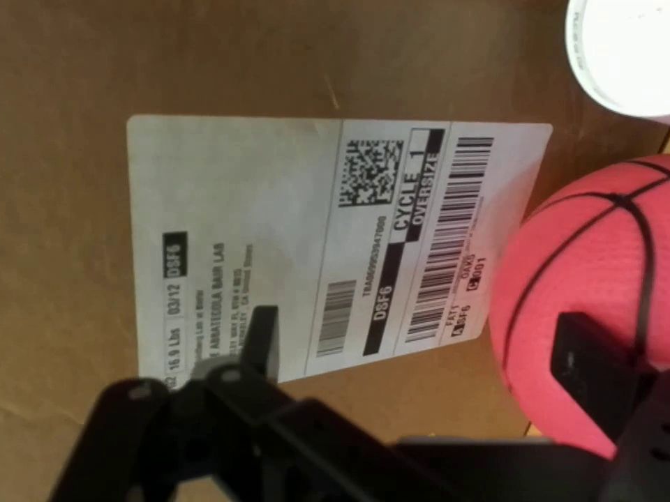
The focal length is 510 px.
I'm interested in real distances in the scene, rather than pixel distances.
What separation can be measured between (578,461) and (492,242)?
0.423 feet

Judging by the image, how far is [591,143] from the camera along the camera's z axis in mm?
214

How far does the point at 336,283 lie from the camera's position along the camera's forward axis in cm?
18.4

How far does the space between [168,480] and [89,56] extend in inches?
3.85

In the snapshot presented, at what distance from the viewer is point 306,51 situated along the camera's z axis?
14.1cm

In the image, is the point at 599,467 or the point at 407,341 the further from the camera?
the point at 407,341

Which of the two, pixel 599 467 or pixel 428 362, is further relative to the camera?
pixel 428 362

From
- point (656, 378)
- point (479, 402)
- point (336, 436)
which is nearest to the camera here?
point (336, 436)

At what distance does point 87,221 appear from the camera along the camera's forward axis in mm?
134

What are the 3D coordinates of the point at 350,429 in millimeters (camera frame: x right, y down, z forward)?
(3, 32, 90)

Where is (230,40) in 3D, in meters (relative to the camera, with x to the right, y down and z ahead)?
(-0.027, -0.054, 0.130)

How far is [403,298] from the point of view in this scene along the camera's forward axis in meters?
0.20

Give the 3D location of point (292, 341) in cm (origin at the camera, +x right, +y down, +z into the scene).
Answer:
(-1.6, 3.3, 18.8)

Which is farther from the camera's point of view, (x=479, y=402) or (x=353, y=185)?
(x=479, y=402)

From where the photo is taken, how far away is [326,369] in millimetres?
204

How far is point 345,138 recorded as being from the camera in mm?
158

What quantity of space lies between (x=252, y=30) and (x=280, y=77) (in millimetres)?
14

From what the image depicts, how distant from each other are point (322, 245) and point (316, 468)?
0.10 m

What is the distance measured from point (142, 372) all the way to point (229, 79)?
97mm

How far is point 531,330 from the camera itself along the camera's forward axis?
175 millimetres

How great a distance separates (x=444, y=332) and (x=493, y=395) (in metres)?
0.08

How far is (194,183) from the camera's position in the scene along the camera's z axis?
0.467ft

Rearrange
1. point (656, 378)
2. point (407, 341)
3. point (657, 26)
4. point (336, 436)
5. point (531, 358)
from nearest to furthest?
point (336, 436)
point (656, 378)
point (657, 26)
point (531, 358)
point (407, 341)
